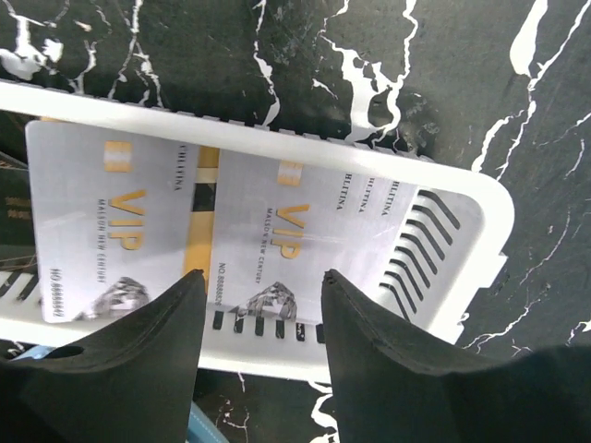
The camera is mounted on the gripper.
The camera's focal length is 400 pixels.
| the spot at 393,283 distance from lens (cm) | 19 |
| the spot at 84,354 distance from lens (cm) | 7 |
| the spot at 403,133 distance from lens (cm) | 16 |
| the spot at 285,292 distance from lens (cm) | 18 |
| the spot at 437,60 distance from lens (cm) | 15 |
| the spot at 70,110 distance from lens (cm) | 11 |
